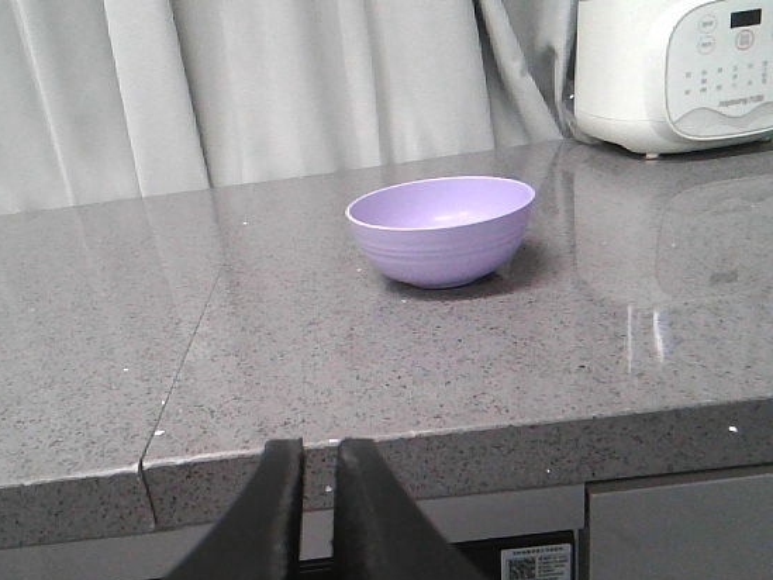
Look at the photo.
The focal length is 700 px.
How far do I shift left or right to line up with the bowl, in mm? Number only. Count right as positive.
76
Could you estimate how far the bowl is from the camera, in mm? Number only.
447
